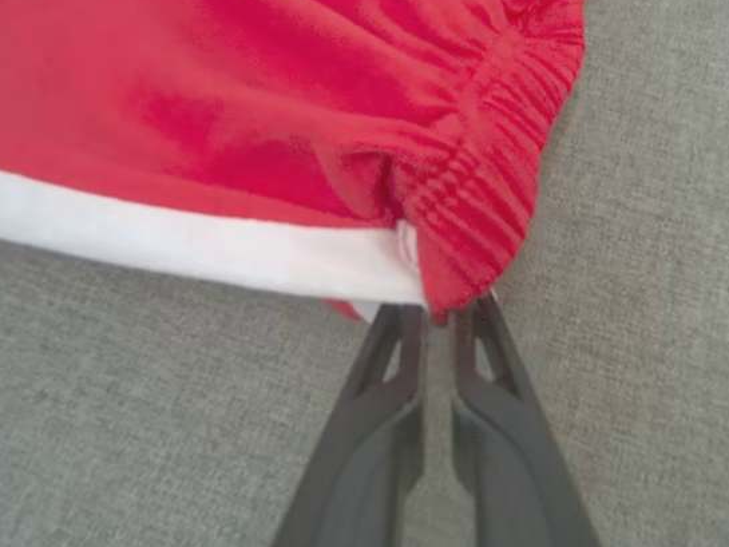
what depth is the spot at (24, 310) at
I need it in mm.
Approximately 142 millimetres.
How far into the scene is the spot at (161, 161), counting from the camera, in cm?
Approximately 14.2 centimetres.
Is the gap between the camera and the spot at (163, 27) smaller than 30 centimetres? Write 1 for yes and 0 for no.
1
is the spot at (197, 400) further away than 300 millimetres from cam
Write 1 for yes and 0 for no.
0
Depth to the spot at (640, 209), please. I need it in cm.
Approximately 13.2 centimetres.
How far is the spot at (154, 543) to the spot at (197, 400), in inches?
Approximately 1.0 inches.
